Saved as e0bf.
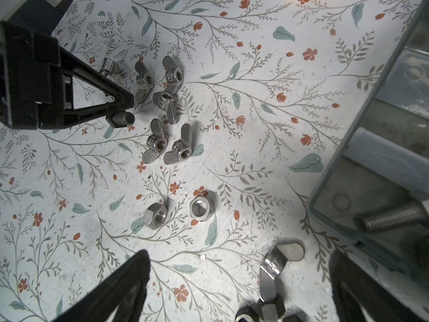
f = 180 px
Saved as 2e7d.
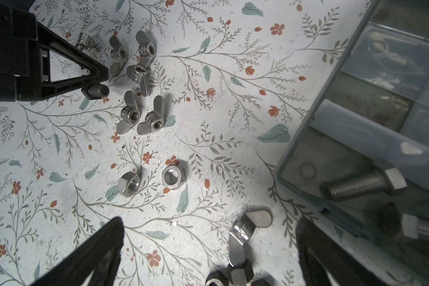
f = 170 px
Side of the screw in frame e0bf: right.
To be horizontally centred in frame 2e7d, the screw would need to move left.
